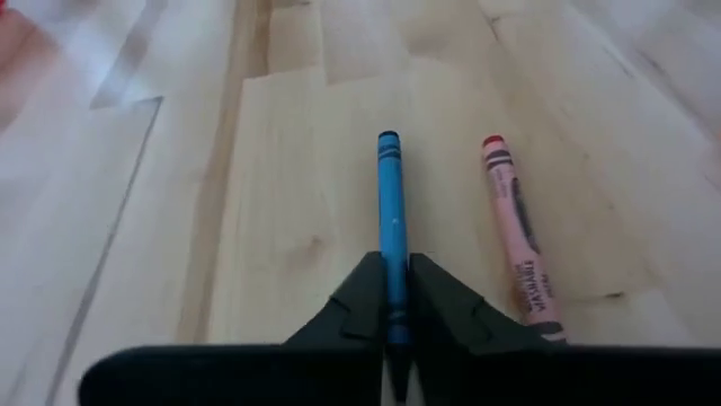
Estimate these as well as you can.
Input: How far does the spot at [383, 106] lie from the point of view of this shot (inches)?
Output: about 6.4 inches
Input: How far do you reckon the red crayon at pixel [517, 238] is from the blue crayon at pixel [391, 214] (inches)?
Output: about 1.5 inches
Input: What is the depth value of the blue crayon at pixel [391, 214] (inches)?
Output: about 4.3 inches
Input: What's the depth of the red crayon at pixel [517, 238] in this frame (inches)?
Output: about 4.2 inches
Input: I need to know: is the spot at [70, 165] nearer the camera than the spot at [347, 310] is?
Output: no
